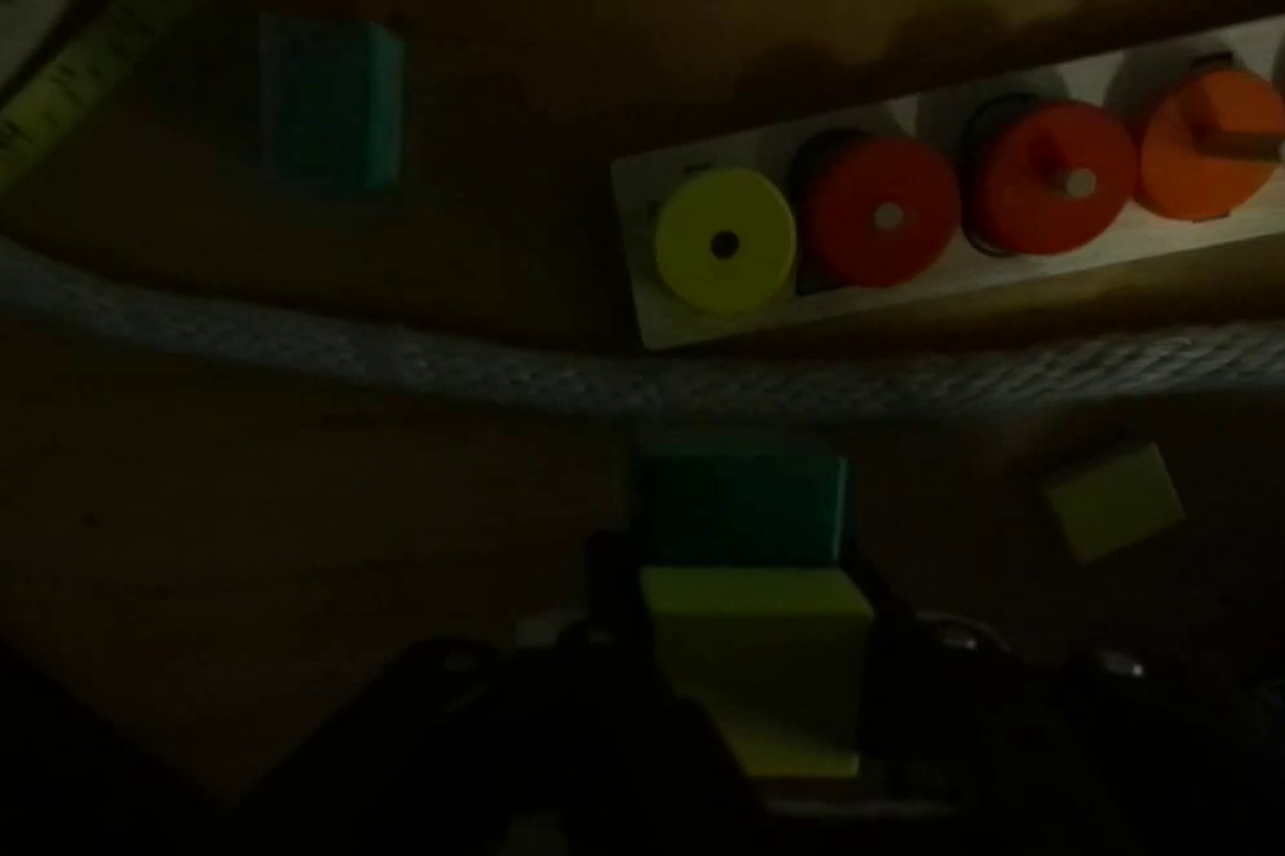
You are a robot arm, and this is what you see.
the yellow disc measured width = 0.04 m.
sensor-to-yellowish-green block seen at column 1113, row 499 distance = 0.28 m.
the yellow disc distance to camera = 0.25 m.
